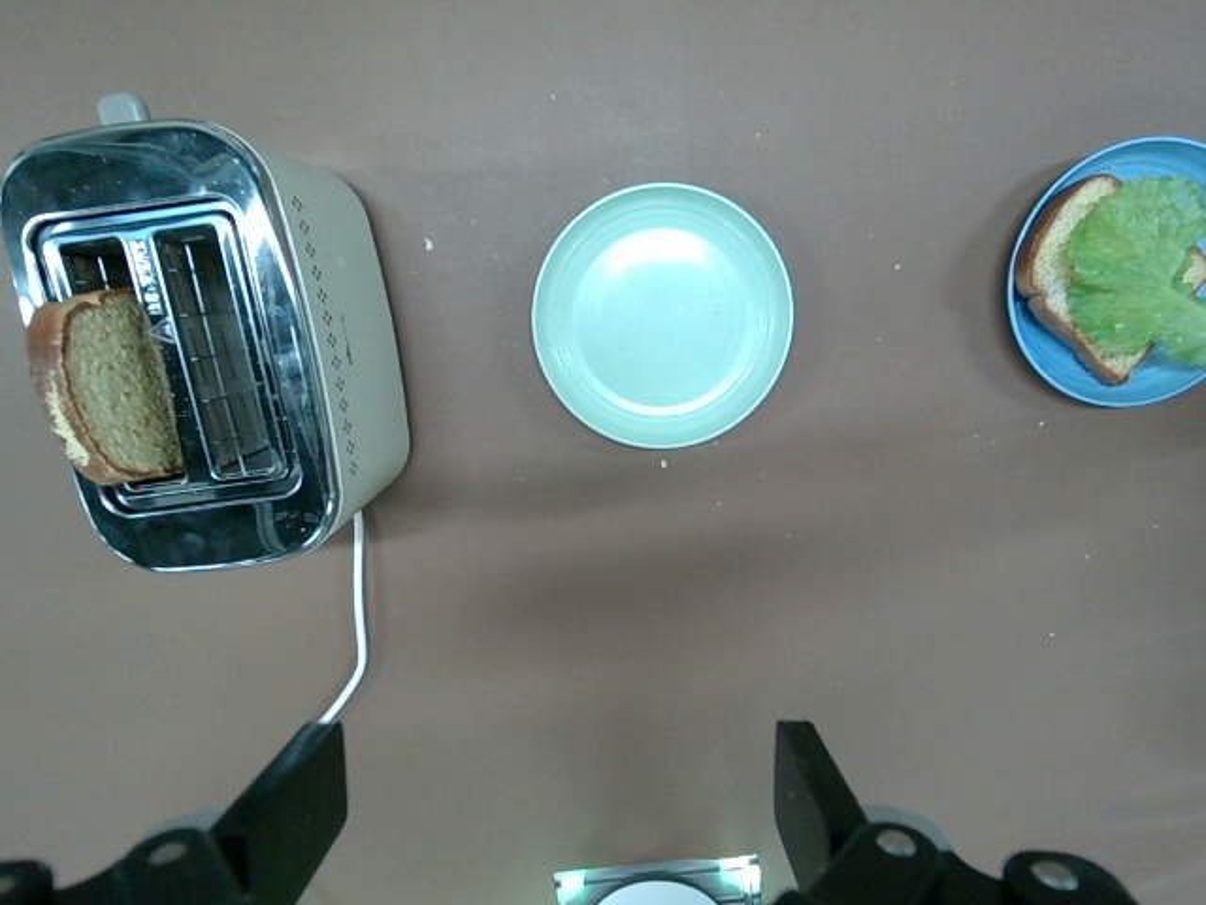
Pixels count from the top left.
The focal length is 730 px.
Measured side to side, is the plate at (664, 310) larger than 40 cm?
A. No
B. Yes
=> A
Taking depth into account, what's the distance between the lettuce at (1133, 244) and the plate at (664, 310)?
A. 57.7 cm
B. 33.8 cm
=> B
